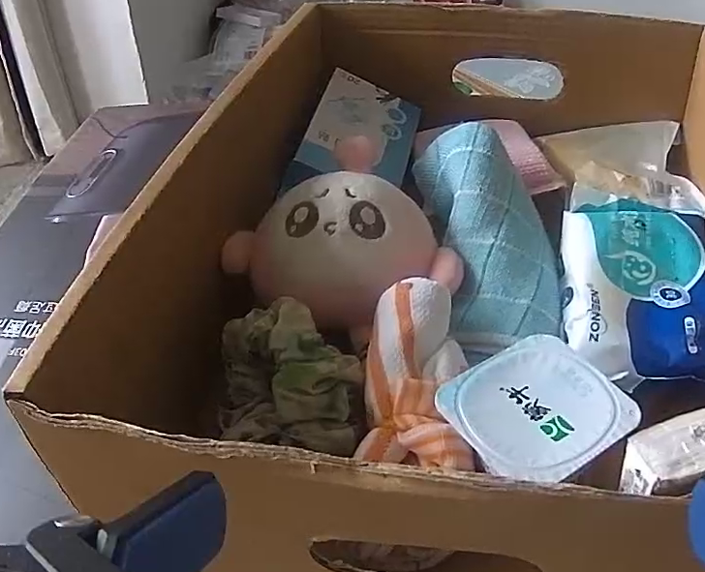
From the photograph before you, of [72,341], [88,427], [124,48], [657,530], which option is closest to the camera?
[657,530]

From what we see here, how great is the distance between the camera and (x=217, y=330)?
1.236 ft

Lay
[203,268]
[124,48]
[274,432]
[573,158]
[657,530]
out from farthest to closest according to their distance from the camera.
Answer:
[124,48], [573,158], [203,268], [274,432], [657,530]

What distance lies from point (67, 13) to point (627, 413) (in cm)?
156.7

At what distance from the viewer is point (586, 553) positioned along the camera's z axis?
210 millimetres

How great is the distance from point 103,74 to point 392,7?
4.126 ft

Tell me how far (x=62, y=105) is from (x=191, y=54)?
0.363 m

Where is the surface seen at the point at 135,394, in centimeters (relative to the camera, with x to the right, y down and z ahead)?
(-9.5, 4.6, 30.4)

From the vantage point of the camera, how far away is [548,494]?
19.6cm

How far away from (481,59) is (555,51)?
0.053m

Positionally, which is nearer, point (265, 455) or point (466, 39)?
point (265, 455)

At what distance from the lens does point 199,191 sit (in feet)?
1.187

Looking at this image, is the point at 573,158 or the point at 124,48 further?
the point at 124,48

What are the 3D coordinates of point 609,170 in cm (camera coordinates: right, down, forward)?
(15.7, -7.2, 42.5)

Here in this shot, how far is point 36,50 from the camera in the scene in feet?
4.783

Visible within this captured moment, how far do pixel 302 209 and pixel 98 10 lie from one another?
4.390ft

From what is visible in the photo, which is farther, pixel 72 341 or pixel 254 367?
pixel 254 367

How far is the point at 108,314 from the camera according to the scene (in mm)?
290

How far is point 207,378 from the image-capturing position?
36.4cm

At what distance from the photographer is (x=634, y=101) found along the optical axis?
48.3 centimetres

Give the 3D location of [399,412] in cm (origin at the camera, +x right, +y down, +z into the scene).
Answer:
(1.9, 5.3, 30.2)

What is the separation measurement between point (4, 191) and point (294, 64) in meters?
1.322

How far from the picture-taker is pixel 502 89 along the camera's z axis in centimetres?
50.3
